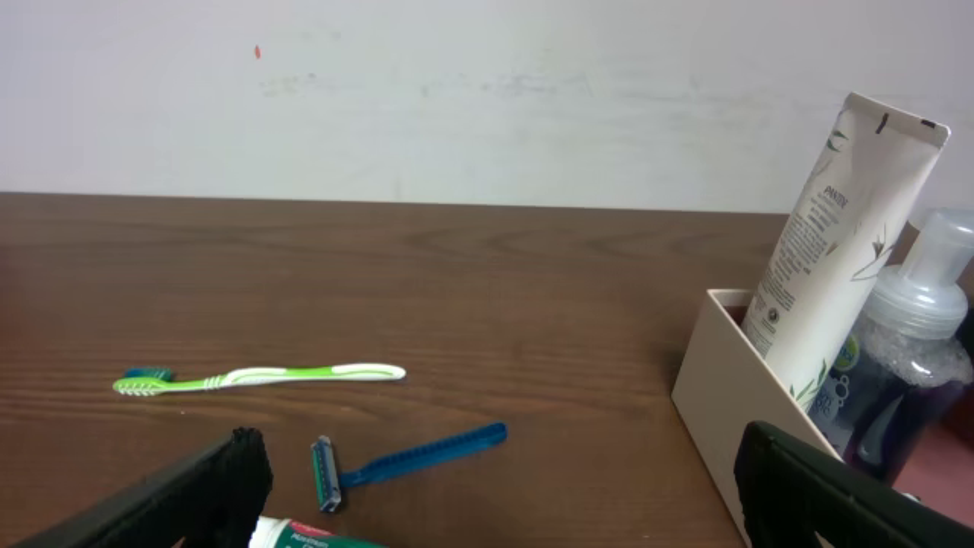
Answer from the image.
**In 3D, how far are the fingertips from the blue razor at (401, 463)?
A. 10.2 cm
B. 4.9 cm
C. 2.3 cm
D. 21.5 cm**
D. 21.5 cm

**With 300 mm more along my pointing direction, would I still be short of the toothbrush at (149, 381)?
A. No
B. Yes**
A. No

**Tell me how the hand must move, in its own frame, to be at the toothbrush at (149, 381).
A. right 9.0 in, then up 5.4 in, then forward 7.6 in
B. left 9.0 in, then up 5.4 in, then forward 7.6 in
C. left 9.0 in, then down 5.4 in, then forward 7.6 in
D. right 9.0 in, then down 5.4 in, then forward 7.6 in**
C. left 9.0 in, then down 5.4 in, then forward 7.6 in

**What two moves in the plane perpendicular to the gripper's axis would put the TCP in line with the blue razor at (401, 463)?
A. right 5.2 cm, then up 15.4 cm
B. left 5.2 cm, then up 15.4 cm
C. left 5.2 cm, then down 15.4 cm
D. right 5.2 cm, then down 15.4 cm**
C. left 5.2 cm, then down 15.4 cm

